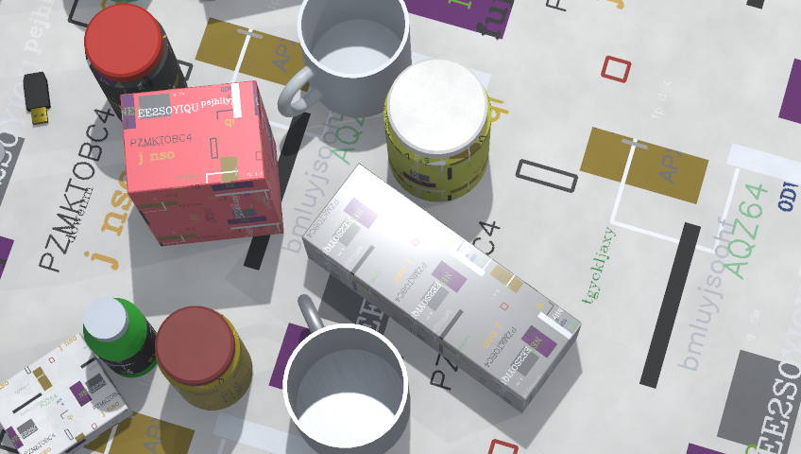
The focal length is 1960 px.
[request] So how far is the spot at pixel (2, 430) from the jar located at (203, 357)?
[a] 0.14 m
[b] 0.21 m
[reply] b
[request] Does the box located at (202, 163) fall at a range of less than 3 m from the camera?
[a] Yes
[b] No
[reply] a
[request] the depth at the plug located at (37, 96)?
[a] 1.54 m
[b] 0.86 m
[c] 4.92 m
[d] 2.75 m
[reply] a
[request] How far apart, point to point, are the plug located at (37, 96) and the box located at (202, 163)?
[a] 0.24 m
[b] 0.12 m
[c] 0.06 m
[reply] a
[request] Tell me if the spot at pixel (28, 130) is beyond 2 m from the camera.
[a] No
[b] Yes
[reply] a
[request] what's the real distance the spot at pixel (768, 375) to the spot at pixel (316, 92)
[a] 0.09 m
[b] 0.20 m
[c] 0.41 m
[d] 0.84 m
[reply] c
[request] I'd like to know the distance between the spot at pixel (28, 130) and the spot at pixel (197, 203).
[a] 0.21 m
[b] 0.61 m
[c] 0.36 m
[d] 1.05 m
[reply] a
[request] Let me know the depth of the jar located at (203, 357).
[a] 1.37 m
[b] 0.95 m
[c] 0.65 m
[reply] a
